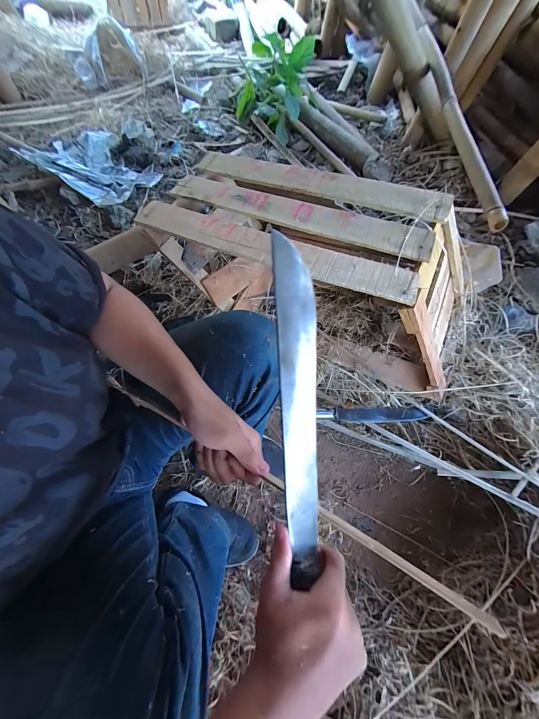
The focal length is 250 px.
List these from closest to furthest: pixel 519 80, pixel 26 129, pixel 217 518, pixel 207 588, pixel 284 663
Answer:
pixel 284 663 → pixel 207 588 → pixel 217 518 → pixel 519 80 → pixel 26 129

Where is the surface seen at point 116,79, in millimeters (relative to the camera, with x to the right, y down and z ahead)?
(-831, -1521, 1343)

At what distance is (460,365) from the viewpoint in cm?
72.2

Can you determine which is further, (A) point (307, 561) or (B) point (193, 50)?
(B) point (193, 50)

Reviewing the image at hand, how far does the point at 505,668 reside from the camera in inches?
17.02

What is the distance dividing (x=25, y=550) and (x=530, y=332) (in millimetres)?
1148

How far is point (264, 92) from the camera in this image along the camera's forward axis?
1.191 meters

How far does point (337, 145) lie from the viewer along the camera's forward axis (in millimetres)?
1142

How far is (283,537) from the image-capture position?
0.675ft

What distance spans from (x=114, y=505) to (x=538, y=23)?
1.870 meters

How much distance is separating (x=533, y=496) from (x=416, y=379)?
0.334m

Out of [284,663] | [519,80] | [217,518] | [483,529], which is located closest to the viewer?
[284,663]

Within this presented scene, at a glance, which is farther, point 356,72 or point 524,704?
point 356,72

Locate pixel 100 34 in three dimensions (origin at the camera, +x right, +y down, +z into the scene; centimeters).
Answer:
(-86.3, -166.1, 126.1)

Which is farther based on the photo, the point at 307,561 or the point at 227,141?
the point at 227,141

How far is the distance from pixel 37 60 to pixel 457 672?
2.856 metres

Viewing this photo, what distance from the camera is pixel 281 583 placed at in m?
0.200

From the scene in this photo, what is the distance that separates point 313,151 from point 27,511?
1.453 meters

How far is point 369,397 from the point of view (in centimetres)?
68.7

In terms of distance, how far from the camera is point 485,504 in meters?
0.597

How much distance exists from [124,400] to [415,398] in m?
0.710

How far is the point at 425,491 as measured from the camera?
646mm

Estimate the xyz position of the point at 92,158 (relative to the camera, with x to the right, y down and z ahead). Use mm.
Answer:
(-825, -935, 1148)
